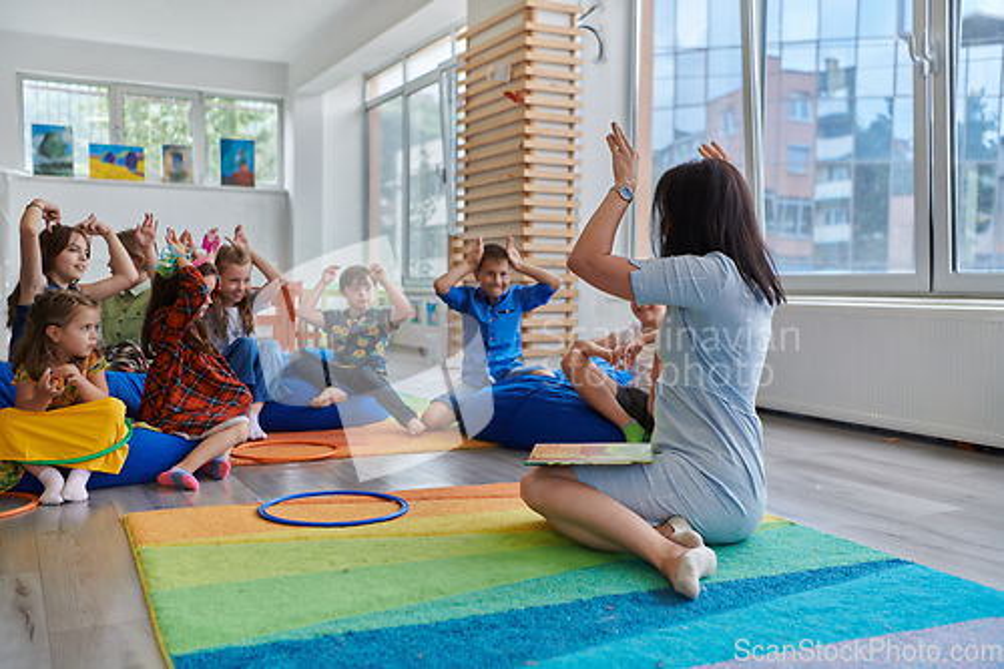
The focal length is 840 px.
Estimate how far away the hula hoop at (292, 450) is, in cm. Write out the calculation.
Edge pixels: (232, 452), (339, 450)
Physical size ≈ 38.6 cm
Apparent size = √((339 - 232)² + (452 - 450)²) = 107 px
Depth = focal length × physical size / apparent size = 840 × 38.6 / 107 = 303.0 cm
